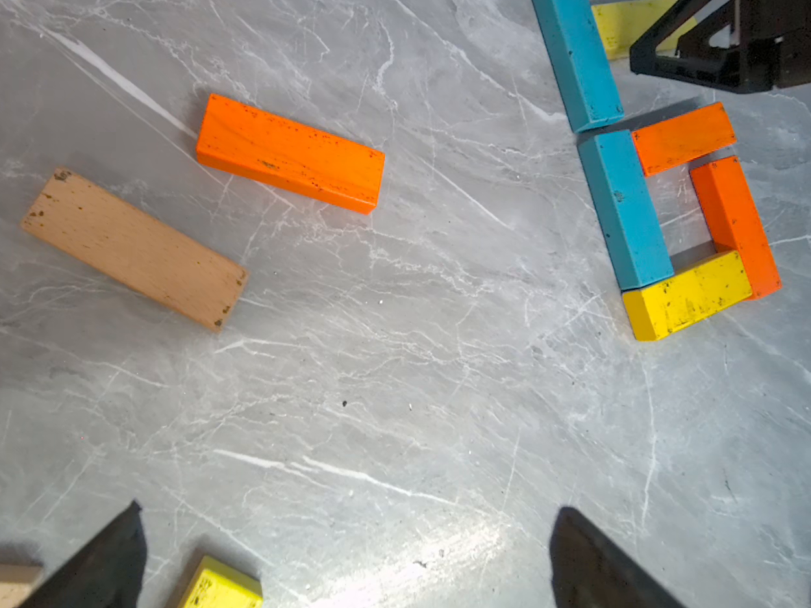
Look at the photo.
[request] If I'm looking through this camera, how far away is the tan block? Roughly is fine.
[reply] approx. 0.18 m
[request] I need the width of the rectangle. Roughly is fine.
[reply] approx. 0.03 m
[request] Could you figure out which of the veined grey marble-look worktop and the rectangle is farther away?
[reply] the rectangle
